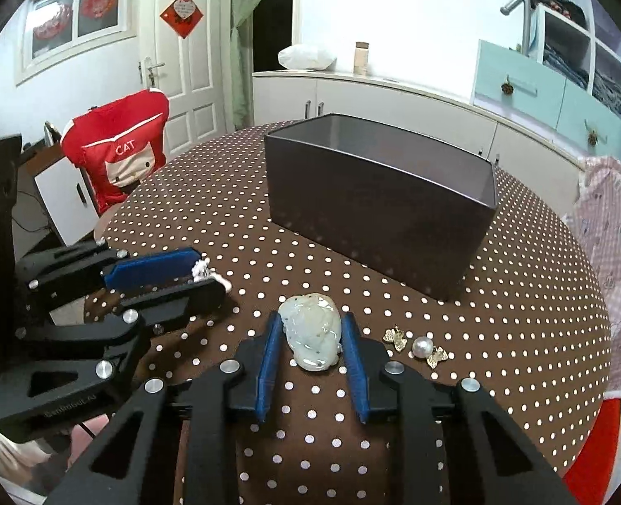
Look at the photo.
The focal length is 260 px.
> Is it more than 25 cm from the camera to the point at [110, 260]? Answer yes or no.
no
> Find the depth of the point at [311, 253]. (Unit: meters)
The depth is 0.166 m.
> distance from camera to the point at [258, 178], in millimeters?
That's 245 mm.
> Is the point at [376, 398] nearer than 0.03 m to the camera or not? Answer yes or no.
no
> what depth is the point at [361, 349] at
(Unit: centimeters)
I'd estimate 9.0 cm.
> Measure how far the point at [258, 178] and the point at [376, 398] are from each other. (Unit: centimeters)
~22.7 cm
